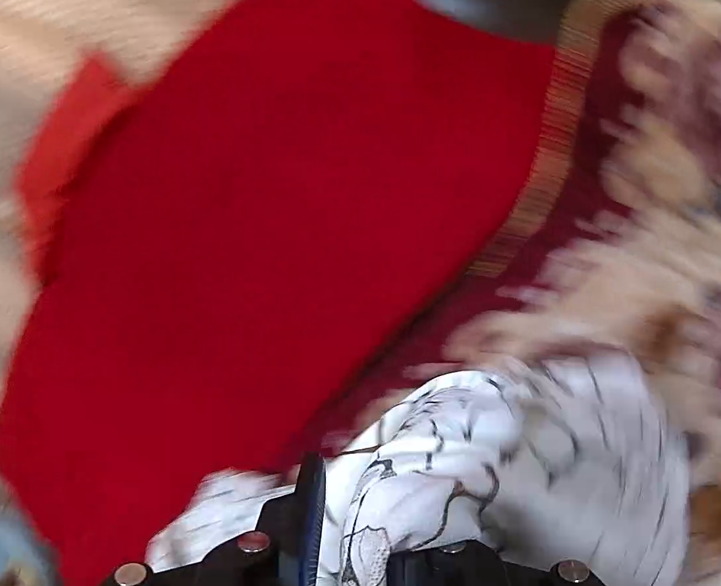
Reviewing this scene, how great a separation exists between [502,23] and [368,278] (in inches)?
15.90

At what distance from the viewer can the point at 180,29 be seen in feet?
2.19

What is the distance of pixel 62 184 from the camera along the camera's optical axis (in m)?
0.57

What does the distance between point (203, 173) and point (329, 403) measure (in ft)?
1.13

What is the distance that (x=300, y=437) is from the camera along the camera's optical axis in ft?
1.51

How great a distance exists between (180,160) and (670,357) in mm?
589

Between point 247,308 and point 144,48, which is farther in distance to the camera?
point 144,48

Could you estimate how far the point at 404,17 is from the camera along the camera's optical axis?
466mm

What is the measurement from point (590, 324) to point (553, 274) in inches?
3.03

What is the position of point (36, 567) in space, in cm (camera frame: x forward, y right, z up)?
(68.7, -97.9, -77.3)

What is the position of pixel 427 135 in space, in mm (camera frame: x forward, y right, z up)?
(435, 76, 183)

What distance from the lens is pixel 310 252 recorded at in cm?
46.4

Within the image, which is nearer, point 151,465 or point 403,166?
point 403,166

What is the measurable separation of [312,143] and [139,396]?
0.46 meters

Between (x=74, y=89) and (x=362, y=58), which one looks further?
(x=74, y=89)

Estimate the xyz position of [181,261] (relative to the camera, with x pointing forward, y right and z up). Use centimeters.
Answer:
(52.0, -24.7, 4.9)

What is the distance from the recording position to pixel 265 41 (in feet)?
1.58

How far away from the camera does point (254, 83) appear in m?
0.48

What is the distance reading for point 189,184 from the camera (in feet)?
1.66

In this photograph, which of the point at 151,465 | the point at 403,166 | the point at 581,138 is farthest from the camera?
the point at 151,465

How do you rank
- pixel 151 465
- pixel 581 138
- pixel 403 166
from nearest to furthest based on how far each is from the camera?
pixel 581 138
pixel 403 166
pixel 151 465

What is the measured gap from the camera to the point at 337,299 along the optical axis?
452mm
